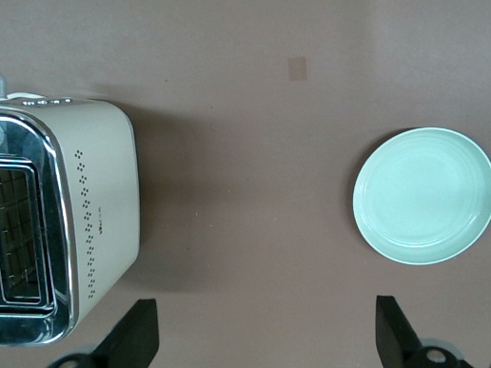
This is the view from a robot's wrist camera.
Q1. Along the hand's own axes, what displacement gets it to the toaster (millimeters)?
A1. Left: 208 millimetres; up: 14 millimetres; forward: 184 millimetres.

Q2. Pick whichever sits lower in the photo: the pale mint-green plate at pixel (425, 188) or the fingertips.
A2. The fingertips.

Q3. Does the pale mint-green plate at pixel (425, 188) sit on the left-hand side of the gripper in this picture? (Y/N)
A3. N.

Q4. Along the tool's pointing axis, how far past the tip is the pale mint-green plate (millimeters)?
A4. 359 millimetres.

